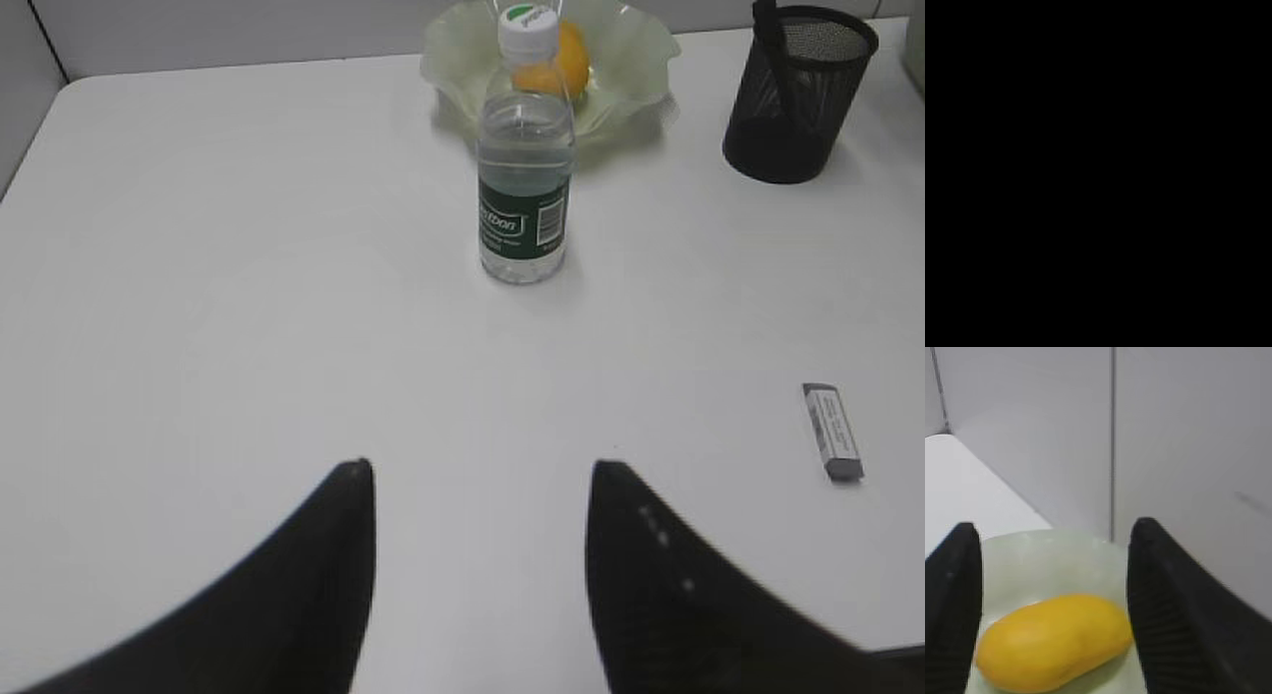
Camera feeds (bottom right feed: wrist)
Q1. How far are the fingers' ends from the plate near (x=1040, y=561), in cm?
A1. Estimated at 35.3 cm.

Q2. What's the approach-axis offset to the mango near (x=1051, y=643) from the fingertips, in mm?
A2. 177 mm in the pointing direction.

